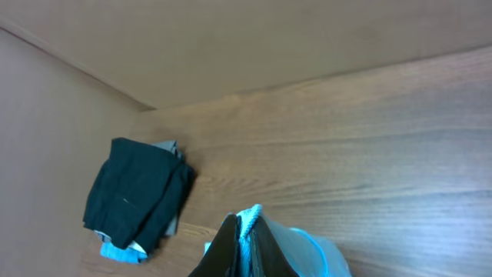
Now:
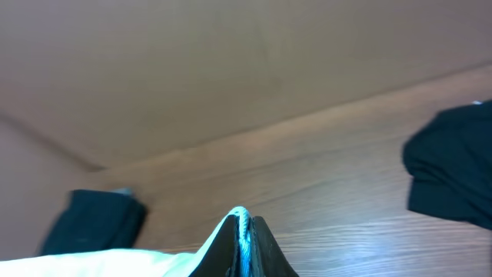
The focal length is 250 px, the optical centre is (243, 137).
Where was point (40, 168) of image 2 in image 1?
[84, 106]
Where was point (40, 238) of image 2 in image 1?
[92, 181]
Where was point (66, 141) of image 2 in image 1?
[107, 75]
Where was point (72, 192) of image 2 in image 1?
[113, 141]
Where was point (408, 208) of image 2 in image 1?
out of view
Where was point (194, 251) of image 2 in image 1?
hidden
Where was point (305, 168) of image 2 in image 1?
[450, 158]
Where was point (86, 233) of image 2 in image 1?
[127, 192]
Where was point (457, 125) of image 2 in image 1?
out of view
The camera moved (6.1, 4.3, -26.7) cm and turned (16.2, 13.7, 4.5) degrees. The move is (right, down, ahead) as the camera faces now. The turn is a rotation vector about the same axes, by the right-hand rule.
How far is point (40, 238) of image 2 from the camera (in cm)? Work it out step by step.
Same point in image 1: (92, 181)
Lens distortion: small
Corrected for the turn = (92, 181) rotated by (-16.2, -13.7, -4.5) degrees = (-24, 300)
Disparity in x = -24 - 40 = -64 px
Pixels from centre = -24 - 243 = -267 px
Depth = (focal length × move right - pixels from centre × move ahead) / disparity = (250 × 6.1 - (-267) × (-26.7)) / (-64) = (1525 - 7128.9) / (-64) = -5603.9 / (-64) = 87.6 cm
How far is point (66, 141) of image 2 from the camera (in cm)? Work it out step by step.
Same point in image 1: (107, 75)
Lens distortion: small
Corrected for the turn = (107, 75) rotated by (-16.2, -13.7, -4.5) degrees = (19, 158)
Disparity in x = 19 - 66 = -47 px
Pixels from centre = 19 - 243 = -224 px
Depth = (focal length × move right - pixels from centre × move ahead) / disparity = (250 × 6.1 - (-224) × (-26.7)) / (-47) = (1525 - 5980.8) / (-47) = -4455.8 / (-47) = 94.8 cm
